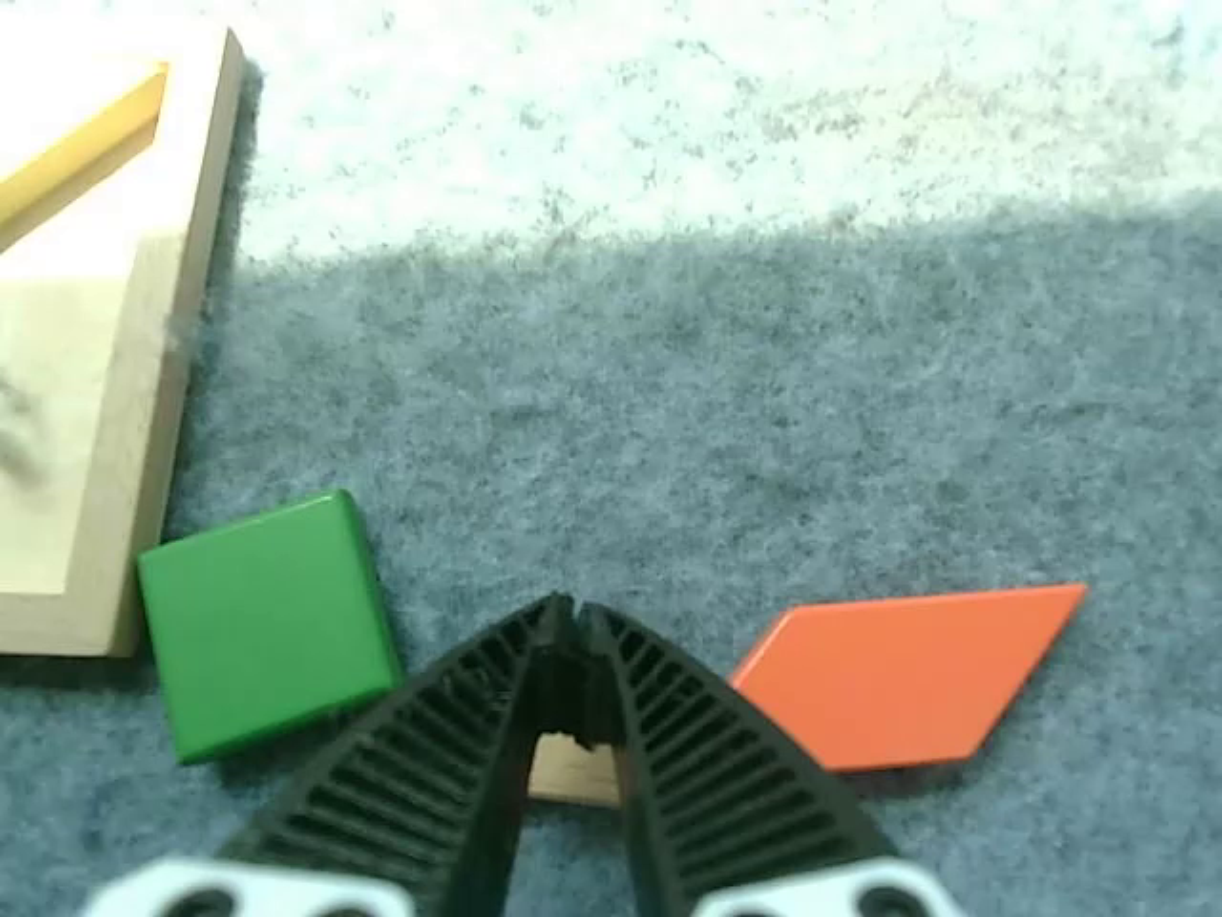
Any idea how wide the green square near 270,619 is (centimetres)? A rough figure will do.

4 centimetres

